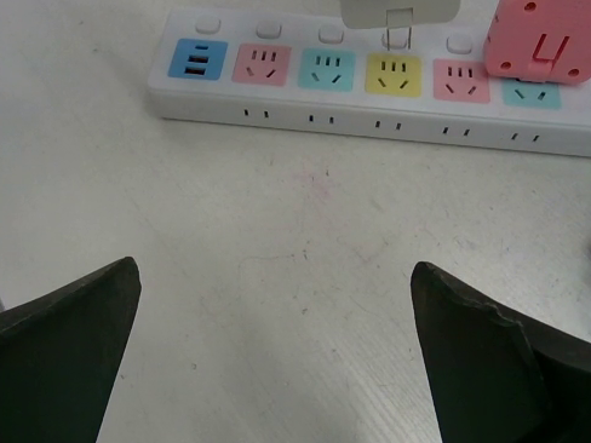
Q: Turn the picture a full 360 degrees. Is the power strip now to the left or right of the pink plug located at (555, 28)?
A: Left.
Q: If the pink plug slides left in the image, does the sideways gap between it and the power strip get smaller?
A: Yes.
